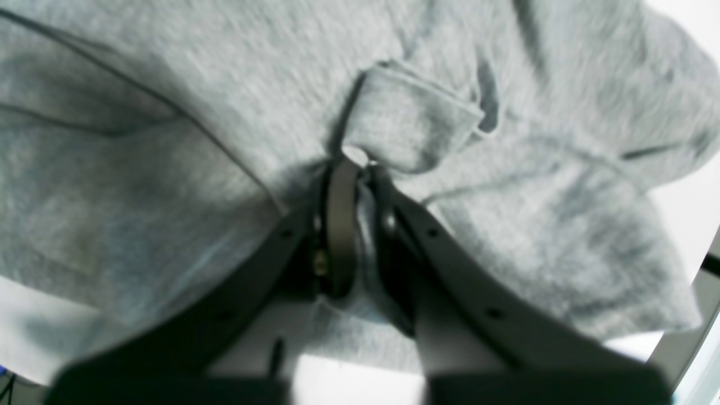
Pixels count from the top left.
- Work out how far point (72, 168) is from point (29, 64). Report lengths in inches.
- 1.2 inches
- Work out how far point (481, 205) is from point (642, 44). Report lengths in inches.
- 3.7 inches
- Work out how far point (187, 40) is from point (174, 277). Report lengths in inches.
- 3.0 inches
- Tell which is farther away: point (642, 44) or point (72, 275).
- point (642, 44)
- Which object lies further away from the lens, point (29, 64) or point (481, 205)?
- point (481, 205)
- Depth of point (174, 277) from the viewer? Report lengths in inches.
- 4.2 inches
- Check whether the distance from the camera to point (72, 168) exceeds 5.7 inches.
- no
